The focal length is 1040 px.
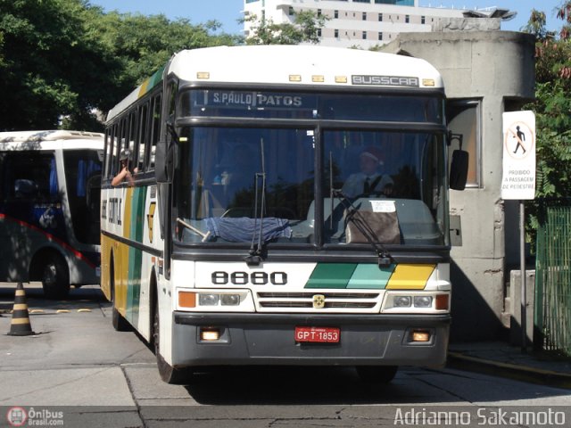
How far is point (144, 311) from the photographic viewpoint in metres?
11.5

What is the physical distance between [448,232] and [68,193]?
44.4 feet

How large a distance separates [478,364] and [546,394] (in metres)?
1.63

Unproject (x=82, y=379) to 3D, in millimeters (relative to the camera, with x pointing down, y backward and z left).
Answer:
(1723, -10820, 2113)

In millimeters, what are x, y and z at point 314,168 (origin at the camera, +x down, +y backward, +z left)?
(-400, -9234, -258)

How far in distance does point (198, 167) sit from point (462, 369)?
4.79m

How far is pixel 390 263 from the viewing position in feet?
30.0

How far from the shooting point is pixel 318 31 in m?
51.0

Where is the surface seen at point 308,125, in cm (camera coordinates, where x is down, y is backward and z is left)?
(-79, -927, -20)

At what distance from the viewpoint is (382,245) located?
9156 mm

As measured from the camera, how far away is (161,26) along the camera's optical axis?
173ft

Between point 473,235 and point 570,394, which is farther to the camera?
point 473,235

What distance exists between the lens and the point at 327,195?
921 centimetres

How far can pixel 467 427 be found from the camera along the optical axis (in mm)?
8500

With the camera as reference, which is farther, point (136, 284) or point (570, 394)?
point (136, 284)

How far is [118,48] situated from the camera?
48.2 meters

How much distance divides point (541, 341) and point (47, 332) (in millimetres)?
7051

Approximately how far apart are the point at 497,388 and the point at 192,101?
4399 mm

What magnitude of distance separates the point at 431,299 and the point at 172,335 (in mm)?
2311

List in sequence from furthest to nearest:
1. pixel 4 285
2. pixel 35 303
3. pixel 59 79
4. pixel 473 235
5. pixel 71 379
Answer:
1. pixel 59 79
2. pixel 4 285
3. pixel 35 303
4. pixel 473 235
5. pixel 71 379

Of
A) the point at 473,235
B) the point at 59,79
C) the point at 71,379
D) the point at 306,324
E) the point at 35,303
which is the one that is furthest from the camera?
the point at 59,79

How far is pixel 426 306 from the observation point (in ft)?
30.3

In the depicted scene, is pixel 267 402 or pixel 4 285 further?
pixel 4 285
